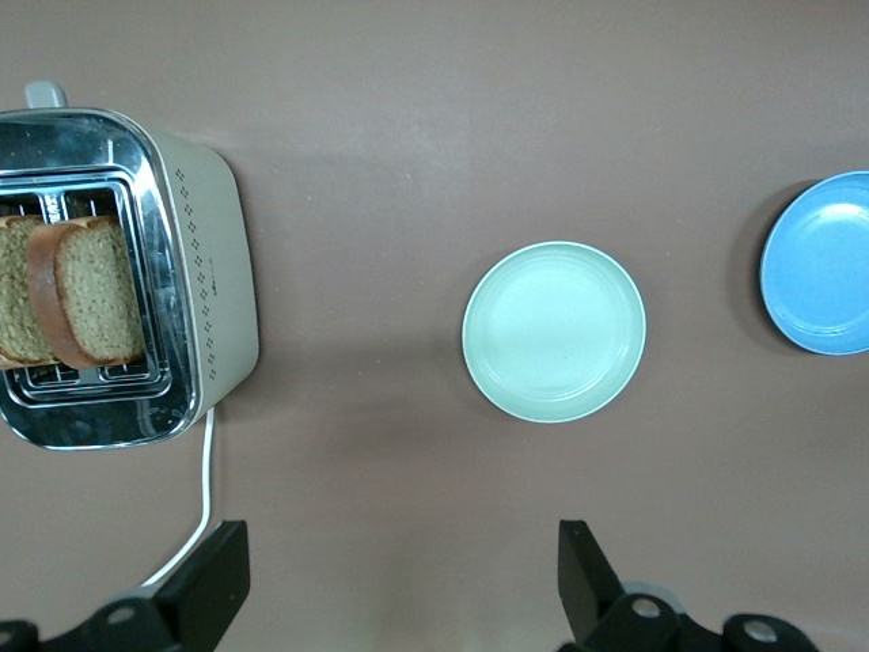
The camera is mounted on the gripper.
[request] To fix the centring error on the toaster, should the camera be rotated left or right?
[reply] Left
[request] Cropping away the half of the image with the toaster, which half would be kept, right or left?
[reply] Right
